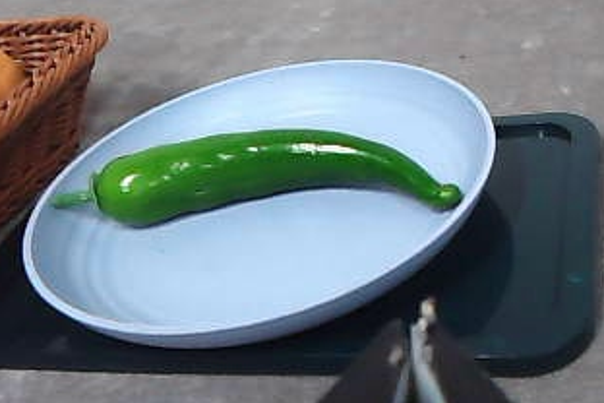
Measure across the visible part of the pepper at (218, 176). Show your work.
True size ≈ 14.3 cm
Edge pixels: (92, 184), (419, 165)
Size in the image = sqrt((419 - 92)^2 + (184 - 165)^2) = 328 px
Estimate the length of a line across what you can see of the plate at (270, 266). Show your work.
True size ≈ 19.1 cm
Edge pixels: (31, 282), (492, 129)
Size in the image = sqrt((492 - 31)^2 + (282 - 129)^2) = 486 px
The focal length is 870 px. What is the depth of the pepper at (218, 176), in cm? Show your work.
Distance = focal length * true size / size in the image = 870 * 14.3 / 328 = 37.9 cm
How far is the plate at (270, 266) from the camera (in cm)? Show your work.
Distance = focal length * true size / size in the image = 870 * 19.1 / 486 = 34.2 cm
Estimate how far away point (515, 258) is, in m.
0.34
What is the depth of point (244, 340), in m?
0.30
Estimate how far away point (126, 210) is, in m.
0.38
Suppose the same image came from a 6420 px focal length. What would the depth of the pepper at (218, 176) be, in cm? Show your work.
Distance = focal length * true size / size in the image = 6420 * 14.3 / 328 = 279.9 cm
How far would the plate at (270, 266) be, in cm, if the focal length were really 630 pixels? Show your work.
Distance = focal length * true size / size in the image = 630 * 19.1 / 486 = 24.8 cm
